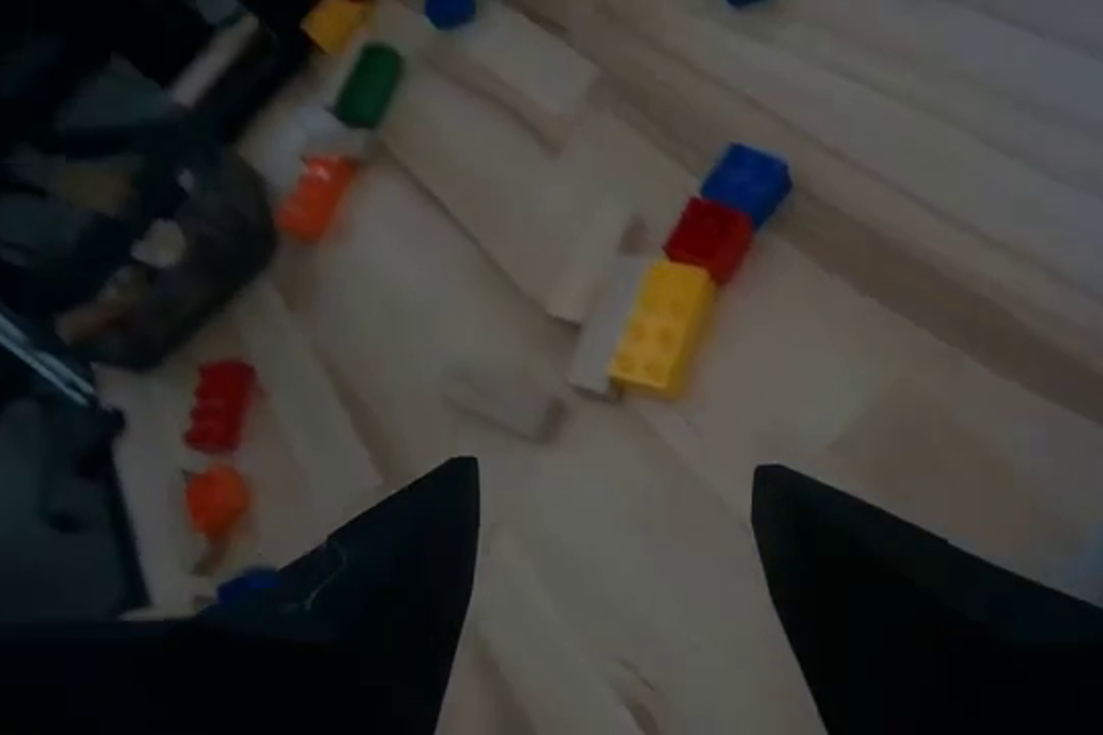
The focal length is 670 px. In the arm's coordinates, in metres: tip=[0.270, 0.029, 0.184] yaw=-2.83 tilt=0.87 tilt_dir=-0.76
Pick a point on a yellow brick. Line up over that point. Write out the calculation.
Yellow brick: at (675, 292)
Where the gripper would land: (822, 574)
Gap right in the image ≈ -0.048 m
Gap up in the image ≈ 0.133 m
Image right, in the arm's axes = (cos(yaw), sin(yaw)) = (cos(-2.83), sin(-2.83)) = (-0.952, -0.307)
Image up, in the arm's axes = (-sin(yaw), cos(yaw)) = (0.307, -0.952)
Move = gap right × image right + gap up × image up = -0.048 × (-0.952, -0.307) + 0.133 × (0.307, -0.952) = (0.087, -0.112) m
Target = tip + move = (0.270, 0.029) + (0.087, -0.112) = (0.357, -0.083) m
Distance to move = √(0.087² + (-0.112)²) = 0.142 m
Already lined up (within 0.02 m)? 0.142 ≥ 0.02, so no
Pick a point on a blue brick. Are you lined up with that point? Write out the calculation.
Blue brick: at (748, 182)
Where the gripper would land: (822, 574)
Gap right in the image ≈ -0.008 m
Gap up in the image ≈ 0.184 m
Image right, in the arm's axes = (cos(yaw), sin(yaw)) = (cos(-2.83), sin(-2.83)) = (-0.952, -0.307)
Image up, in the arm's axes = (-sin(yaw), cos(yaw)) = (0.307, -0.952)
Move = gap right × image right + gap up × image up = -0.008 × (-0.952, -0.307) + 0.184 × (0.307, -0.952) = (0.064, -0.173) m
Target = tip + move = (0.270, 0.029) + (0.064, -0.173) = (0.334, -0.144) m
Distance to move = √(0.064² + (-0.173)²) = 0.184 m
Lined up (within 0.02 m)? 0.184 ≥ 0.02, so no
